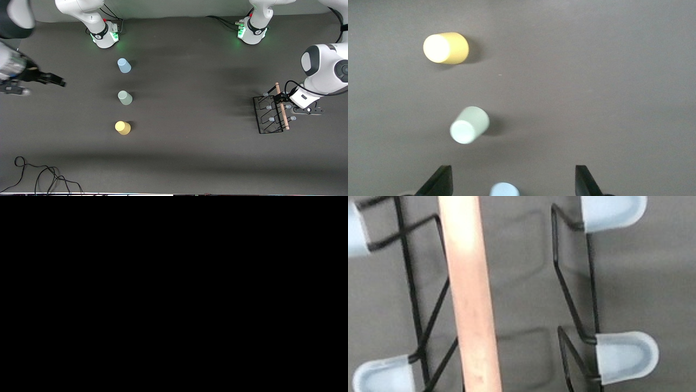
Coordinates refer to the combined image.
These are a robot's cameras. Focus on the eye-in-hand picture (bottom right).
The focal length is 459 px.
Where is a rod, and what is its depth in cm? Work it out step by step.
Position in the image: (462, 231)
Endpoints: (451, 299), (491, 295)
Size in the image = √((491 - 451)² + (299 - 295)²) = 40 px
Physical size ≈ 1.4 cm
Depth = focal length · physical size / size in the image = 459 · 1.4 / 40 = 16.1 cm
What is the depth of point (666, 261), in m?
0.331
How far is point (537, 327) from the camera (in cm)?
34.2
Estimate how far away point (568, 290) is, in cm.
33.6
